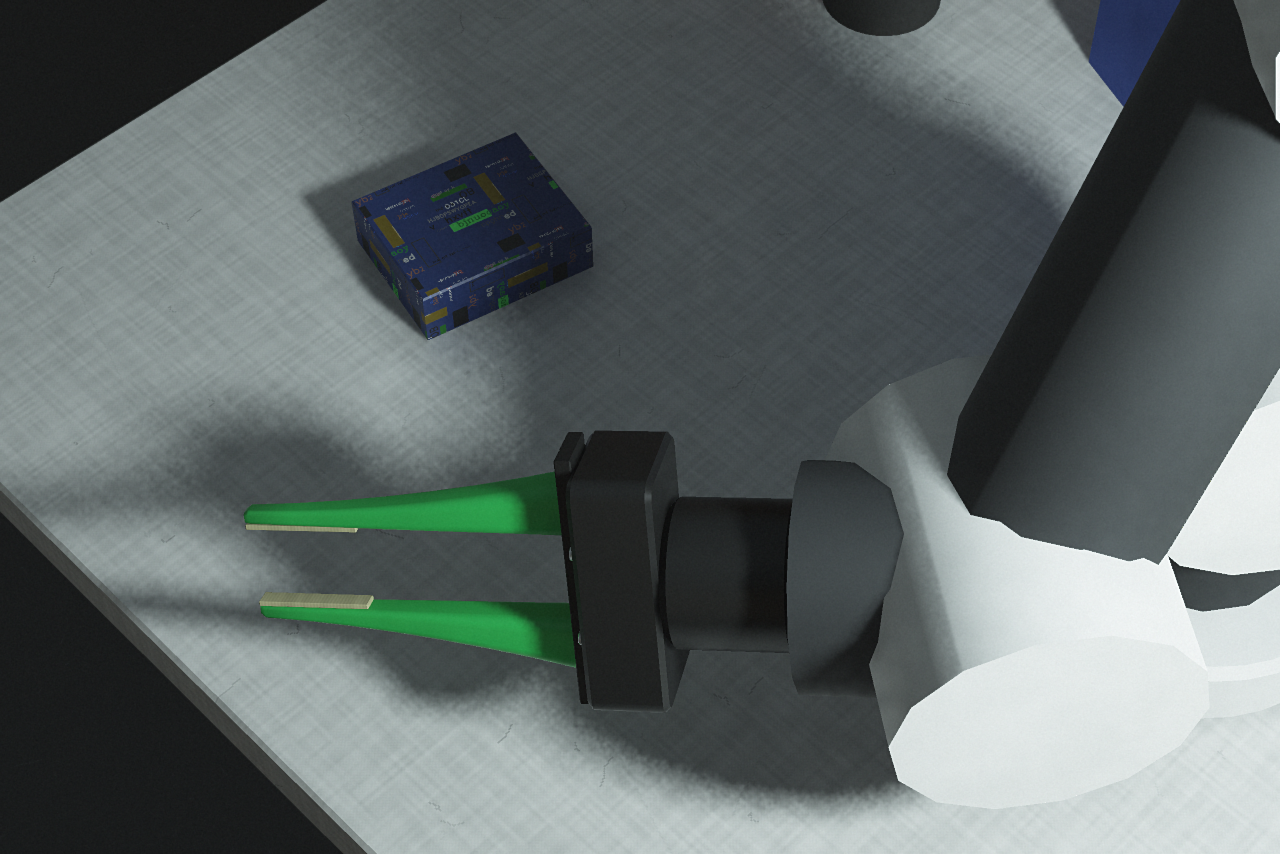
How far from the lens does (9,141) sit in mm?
2119

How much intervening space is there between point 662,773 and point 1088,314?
0.275 meters

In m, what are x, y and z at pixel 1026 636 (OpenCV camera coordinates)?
(0.119, 0.064, 0.687)

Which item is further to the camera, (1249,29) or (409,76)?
(409,76)

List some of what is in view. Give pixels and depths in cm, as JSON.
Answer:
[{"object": "box", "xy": [473, 235], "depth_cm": 99.5}]

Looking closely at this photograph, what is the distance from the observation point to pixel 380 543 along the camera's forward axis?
926 mm

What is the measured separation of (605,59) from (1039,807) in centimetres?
44.8

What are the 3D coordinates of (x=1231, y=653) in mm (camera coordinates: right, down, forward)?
(224, 86, 847)

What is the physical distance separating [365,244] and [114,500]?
0.553 ft

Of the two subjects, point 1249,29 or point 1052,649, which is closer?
point 1249,29

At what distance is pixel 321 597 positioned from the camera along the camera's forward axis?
0.819 meters

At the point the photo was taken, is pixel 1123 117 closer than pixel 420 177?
Yes

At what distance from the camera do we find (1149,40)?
103.5 cm

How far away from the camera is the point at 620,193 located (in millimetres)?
1048

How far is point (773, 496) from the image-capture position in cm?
93.9

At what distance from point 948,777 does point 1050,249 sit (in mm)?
178

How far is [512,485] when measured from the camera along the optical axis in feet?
2.561

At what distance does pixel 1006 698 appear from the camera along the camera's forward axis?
0.707 metres
